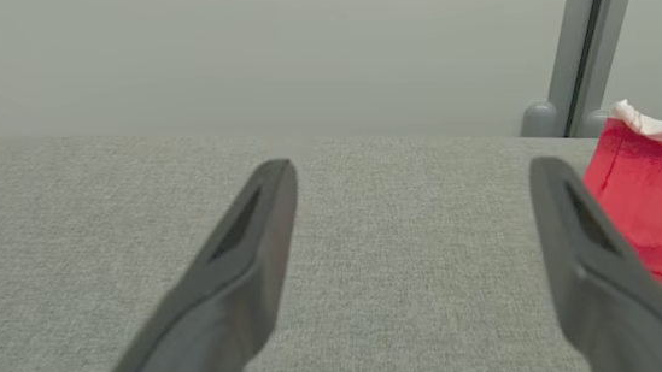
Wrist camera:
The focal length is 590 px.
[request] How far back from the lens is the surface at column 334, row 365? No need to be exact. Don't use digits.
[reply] Twenty-two centimetres.
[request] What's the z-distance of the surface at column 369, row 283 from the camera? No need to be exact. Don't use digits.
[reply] Twenty-six centimetres.
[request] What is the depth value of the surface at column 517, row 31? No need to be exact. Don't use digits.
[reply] Sixty-three centimetres.
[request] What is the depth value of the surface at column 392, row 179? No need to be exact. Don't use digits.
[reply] Thirty-three centimetres.
